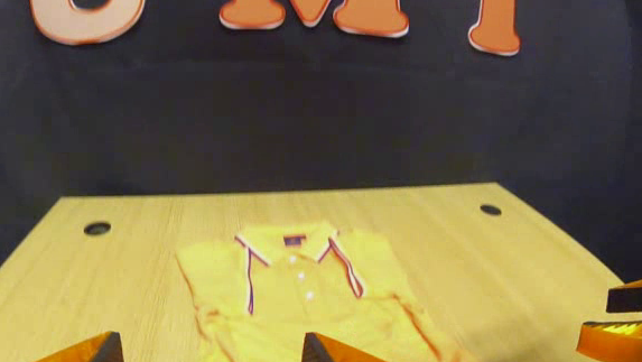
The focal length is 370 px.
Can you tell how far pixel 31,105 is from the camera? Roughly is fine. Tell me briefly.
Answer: Somewhere near 56 centimeters.
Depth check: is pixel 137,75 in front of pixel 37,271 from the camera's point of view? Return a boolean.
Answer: False
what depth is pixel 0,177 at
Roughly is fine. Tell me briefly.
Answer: I'd say 55 centimeters.
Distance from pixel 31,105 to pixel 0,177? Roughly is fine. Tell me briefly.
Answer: Roughly 20 centimeters in a straight line.
